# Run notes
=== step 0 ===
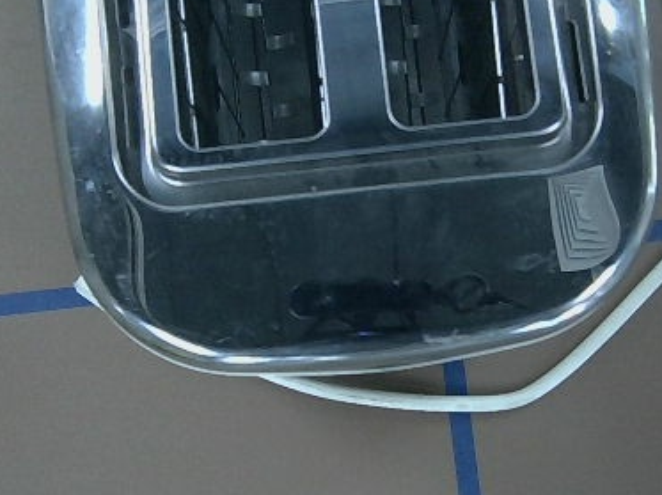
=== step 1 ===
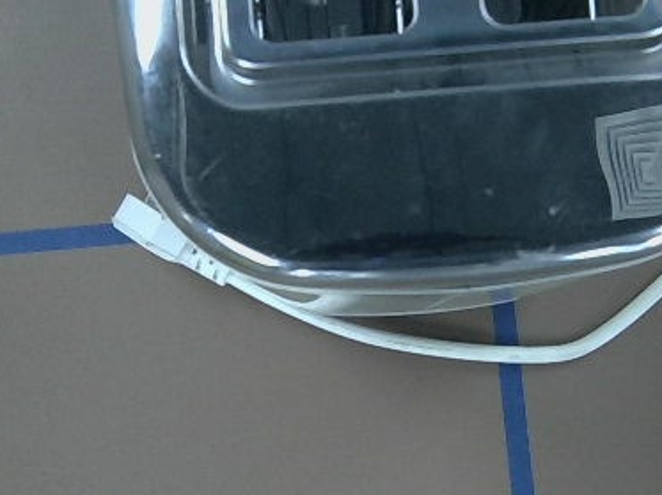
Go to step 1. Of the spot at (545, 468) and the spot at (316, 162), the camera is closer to the spot at (316, 162).
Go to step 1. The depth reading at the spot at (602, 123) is 7.3 inches.
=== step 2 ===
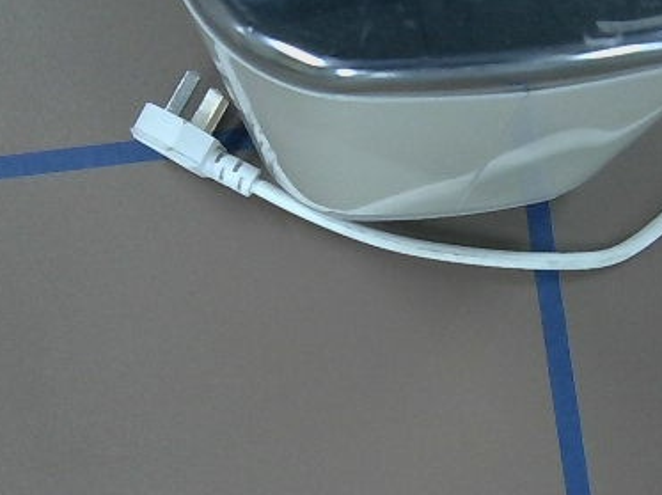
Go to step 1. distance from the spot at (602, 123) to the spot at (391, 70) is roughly 1.9 inches
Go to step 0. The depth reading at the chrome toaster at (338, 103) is 8.2 inches.
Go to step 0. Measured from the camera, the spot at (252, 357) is 8.0 inches away.
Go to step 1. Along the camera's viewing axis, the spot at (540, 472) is 13.9 inches out.
